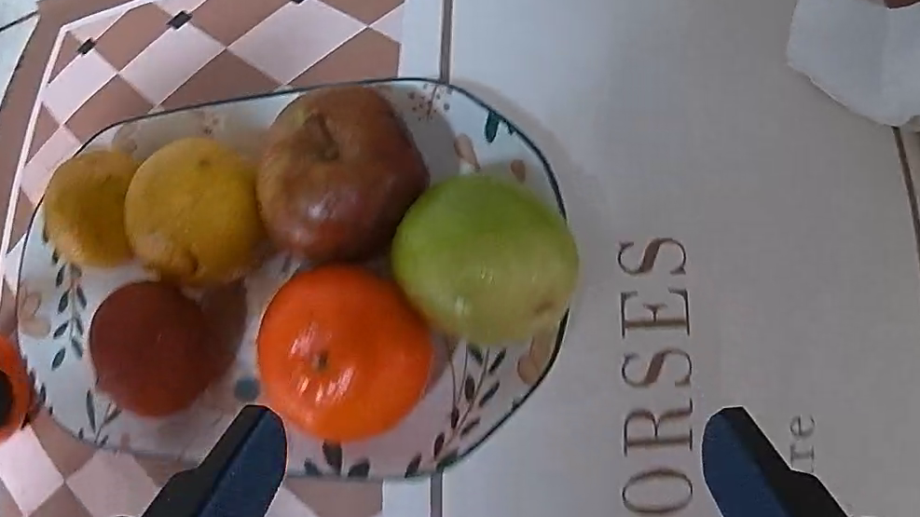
I need the width of the green apple. Answer in centimetres. -> About 5.8 cm
Find the distance between the green apple and the camera. Answer in centimetres. -> About 16.9 cm
Checking: how far is the crumpled tissue from my camera right now, in centimetres? -> About 23.1 cm
